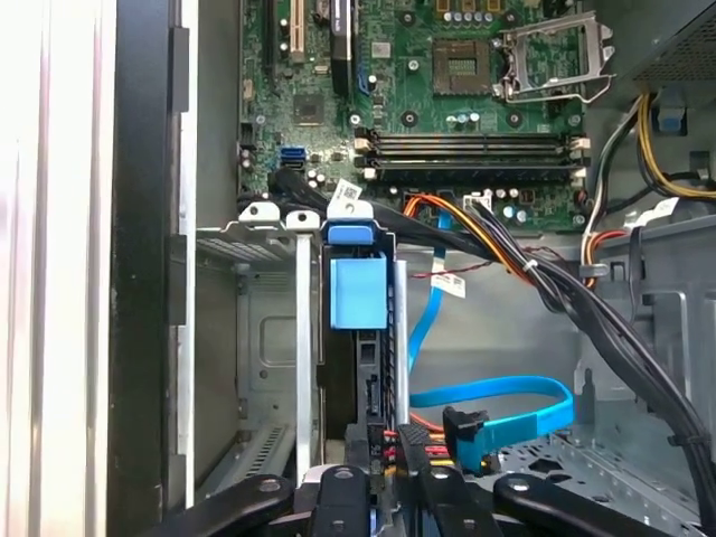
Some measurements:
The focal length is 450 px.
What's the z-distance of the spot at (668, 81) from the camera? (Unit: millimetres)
287 millimetres
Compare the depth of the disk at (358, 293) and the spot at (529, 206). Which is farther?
the spot at (529, 206)
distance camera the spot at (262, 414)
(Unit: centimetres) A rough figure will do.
31 centimetres
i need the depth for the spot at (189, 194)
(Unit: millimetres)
158 millimetres
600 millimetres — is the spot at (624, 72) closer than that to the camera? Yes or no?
yes
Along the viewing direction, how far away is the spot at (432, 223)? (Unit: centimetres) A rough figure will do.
29 centimetres
